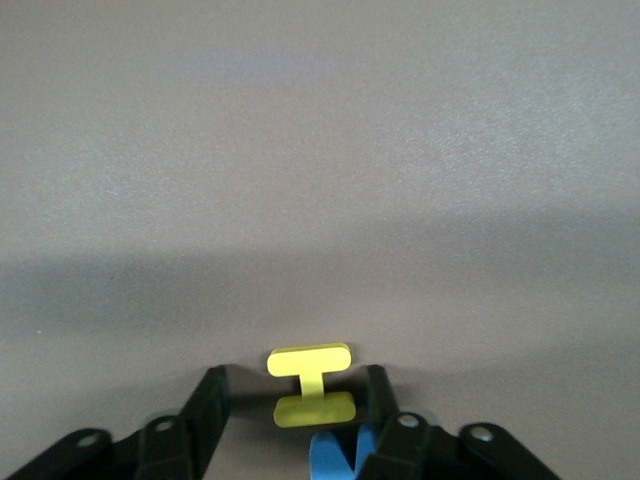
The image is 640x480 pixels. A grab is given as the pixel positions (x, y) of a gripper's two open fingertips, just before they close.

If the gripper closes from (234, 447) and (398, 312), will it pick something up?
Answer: Yes

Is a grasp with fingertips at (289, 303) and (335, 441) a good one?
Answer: No

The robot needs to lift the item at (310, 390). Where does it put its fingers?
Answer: [[247, 386], [380, 372]]

